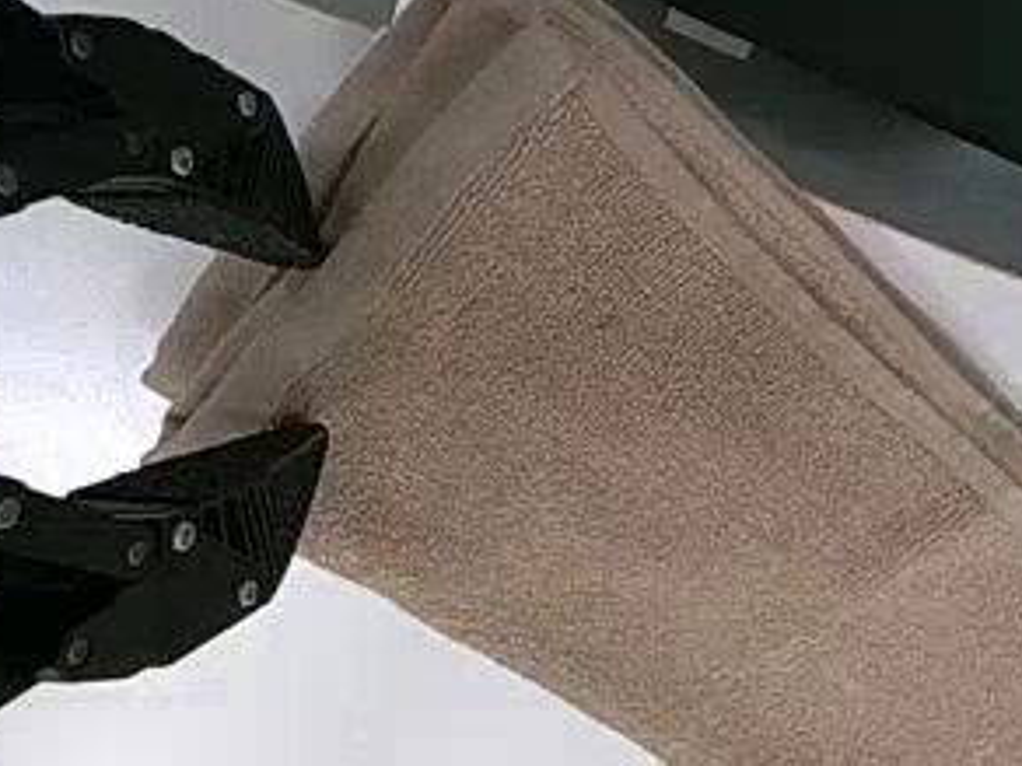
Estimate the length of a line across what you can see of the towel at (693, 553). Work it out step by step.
Actual size ≈ 17.8 cm
Endpoints: (563, 695), (913, 313)
Apparent size = √((913 - 563)² + (695 - 313)²) = 518 px
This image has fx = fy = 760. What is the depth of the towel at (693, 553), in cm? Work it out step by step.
Depth = focal length · actual size / apparent size = 760 · 17.8 / 518 = 26.1 cm
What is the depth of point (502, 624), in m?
0.258
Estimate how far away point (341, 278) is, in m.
0.197
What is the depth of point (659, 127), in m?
0.195
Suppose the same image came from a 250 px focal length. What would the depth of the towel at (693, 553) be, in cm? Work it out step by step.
Depth = focal length · actual size / apparent size = 250 · 17.8 / 518 = 8.6 cm
